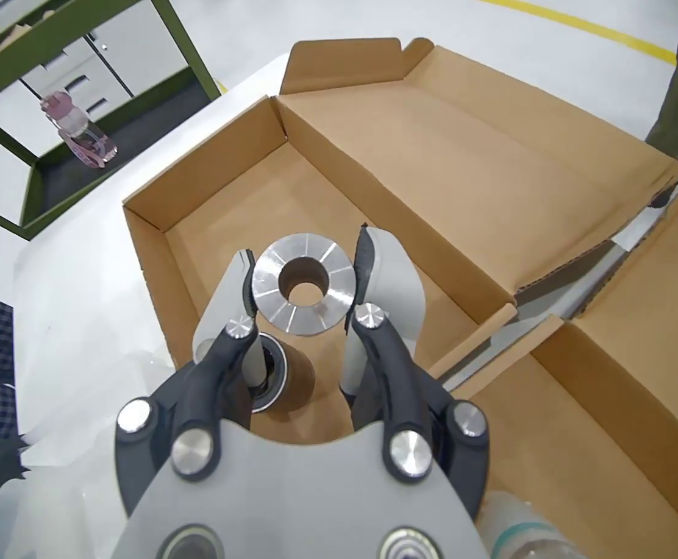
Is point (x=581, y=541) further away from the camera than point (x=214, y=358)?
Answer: Yes
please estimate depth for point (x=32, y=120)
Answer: 1.944 m
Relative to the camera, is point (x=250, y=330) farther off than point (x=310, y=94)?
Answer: No
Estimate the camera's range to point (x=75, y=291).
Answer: 0.351 m
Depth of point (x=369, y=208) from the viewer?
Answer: 0.273 m
